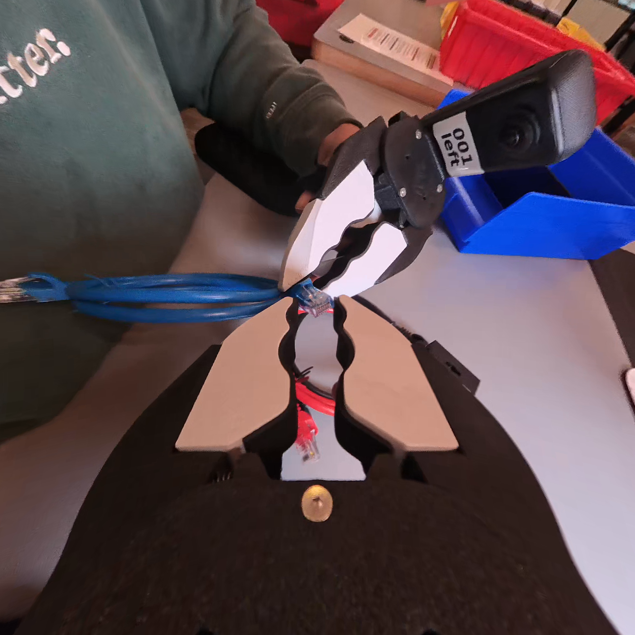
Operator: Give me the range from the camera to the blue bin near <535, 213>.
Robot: Approx. 290mm
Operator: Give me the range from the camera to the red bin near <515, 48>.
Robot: Approx. 550mm
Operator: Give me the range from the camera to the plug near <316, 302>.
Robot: Approx. 143mm
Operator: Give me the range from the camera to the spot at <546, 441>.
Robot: Approx. 250mm
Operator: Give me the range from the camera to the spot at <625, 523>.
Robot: Approx. 229mm
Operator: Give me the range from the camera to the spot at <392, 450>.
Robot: Approx. 64mm
